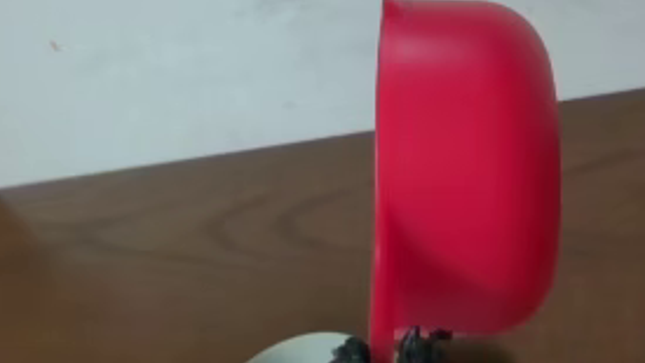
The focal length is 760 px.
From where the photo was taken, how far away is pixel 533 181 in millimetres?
99

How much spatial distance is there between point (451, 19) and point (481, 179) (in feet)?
0.081

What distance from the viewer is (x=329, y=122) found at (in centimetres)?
68.7

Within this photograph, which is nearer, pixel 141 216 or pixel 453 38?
pixel 453 38

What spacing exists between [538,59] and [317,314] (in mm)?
441

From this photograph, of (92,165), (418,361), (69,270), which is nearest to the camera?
(418,361)

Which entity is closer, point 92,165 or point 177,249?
point 177,249

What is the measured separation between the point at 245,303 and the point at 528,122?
500 mm

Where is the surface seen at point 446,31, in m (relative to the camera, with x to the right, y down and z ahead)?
(0.018, -0.021, 0.105)

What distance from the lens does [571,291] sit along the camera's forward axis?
429 millimetres

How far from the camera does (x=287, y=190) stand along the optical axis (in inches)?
26.35

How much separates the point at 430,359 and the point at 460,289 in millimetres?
14

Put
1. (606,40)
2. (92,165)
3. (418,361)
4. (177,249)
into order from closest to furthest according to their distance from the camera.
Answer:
(418,361)
(606,40)
(177,249)
(92,165)

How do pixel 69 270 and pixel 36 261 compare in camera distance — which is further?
pixel 36 261

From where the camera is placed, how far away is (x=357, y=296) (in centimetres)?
52.1

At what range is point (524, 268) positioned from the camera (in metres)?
0.100

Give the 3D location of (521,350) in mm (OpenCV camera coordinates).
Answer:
(110, 93, 418)

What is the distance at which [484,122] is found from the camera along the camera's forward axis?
0.323 feet

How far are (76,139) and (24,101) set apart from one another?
0.070 meters

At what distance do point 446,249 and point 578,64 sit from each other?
1.564 ft

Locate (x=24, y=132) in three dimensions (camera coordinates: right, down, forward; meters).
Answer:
(-0.351, -0.059, 0.921)

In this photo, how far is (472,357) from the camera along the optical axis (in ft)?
1.420

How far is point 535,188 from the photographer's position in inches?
3.91
